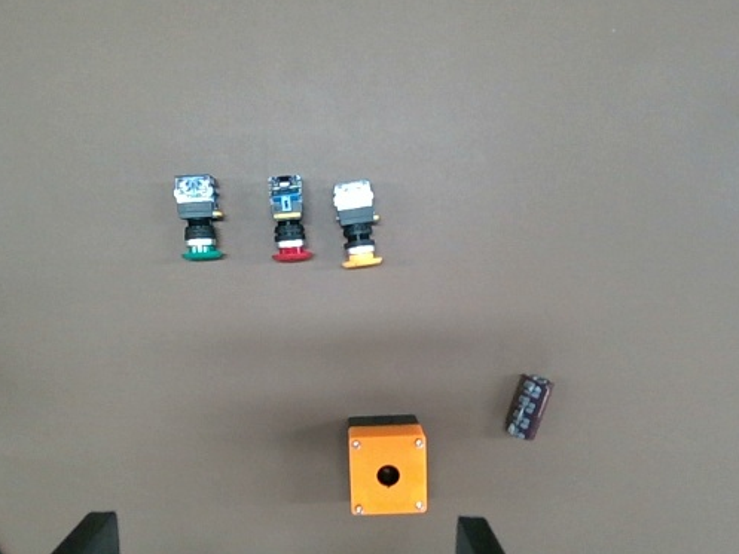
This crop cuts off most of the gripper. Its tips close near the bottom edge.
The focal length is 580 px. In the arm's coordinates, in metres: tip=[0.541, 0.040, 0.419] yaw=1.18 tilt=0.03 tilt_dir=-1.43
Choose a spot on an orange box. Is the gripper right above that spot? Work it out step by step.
Orange box: pixel (384, 444)
Where the gripper would land: (326, 326)
Gap right in the image ≈ 0.054 m
Gap up in the image ≈ -0.105 m
Image right, in the arm's axes = (cos(yaw), sin(yaw)) = (cos(1.18), sin(1.18)) = (0.381, 0.925)
Image up, in the arm's axes = (-sin(yaw), cos(yaw)) = (-0.925, 0.381)
Move = gap right · image right + gap up · image up = 0.054 · (0.381, 0.925) + (-0.105) · (-0.925, 0.381) = (0.118, 0.010) m
Goal = tip + move = (0.541, 0.040) + (0.118, 0.010) = (0.659, 0.050) m
Length of the move = √(0.118² + 0.010²) = 0.118 m
Lined up (within 0.02 m)? 0.118 ≥ 0.02, so no
